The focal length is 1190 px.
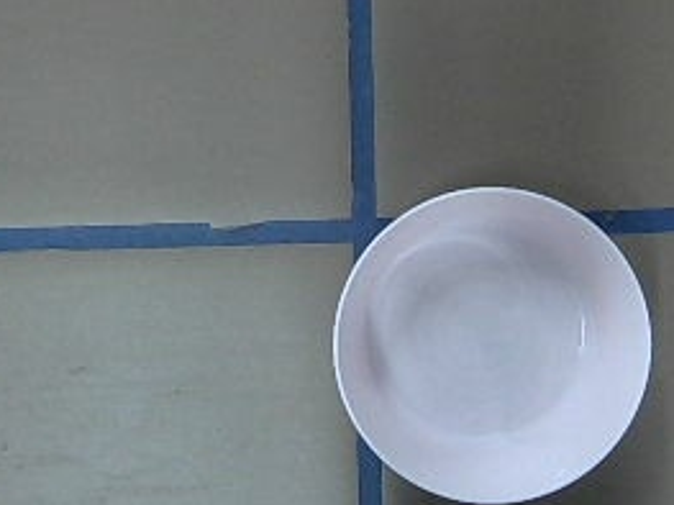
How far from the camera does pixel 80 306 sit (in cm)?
49.7

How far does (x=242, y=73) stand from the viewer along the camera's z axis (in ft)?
1.61

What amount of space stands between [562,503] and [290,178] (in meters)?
0.18

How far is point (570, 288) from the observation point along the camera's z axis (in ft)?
1.59

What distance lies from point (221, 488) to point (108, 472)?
47mm

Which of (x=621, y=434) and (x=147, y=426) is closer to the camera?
(x=621, y=434)

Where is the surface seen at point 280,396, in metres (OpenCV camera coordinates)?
(-0.023, 0.060, 0.497)

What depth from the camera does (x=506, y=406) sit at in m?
0.49

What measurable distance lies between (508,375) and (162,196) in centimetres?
16.1

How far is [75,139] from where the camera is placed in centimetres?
49.4

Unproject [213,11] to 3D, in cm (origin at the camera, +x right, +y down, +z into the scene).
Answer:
(-5.1, -10.0, 49.1)

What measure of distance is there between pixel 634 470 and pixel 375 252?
5.75 inches

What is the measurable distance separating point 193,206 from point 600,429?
0.19 m

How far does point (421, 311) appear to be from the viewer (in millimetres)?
491

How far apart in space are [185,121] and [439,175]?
108mm

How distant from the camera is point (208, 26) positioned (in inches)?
19.33

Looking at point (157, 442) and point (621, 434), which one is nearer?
point (621, 434)

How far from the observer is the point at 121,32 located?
492mm

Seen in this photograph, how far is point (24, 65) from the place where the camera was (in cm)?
49.3

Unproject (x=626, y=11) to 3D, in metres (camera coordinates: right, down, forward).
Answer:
(0.120, -0.100, 0.488)
